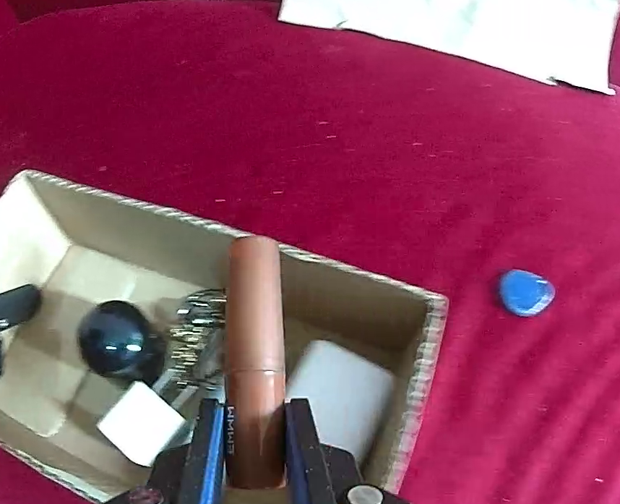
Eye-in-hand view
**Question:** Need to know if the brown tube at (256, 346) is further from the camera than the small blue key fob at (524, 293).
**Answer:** Nope.

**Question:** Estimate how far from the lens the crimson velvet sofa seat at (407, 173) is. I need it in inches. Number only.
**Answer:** 10.8

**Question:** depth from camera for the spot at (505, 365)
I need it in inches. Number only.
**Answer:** 8.6

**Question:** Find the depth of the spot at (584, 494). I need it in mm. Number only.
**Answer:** 182

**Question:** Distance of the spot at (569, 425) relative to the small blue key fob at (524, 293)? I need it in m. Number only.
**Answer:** 0.079

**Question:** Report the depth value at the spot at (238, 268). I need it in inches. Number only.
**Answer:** 4.7

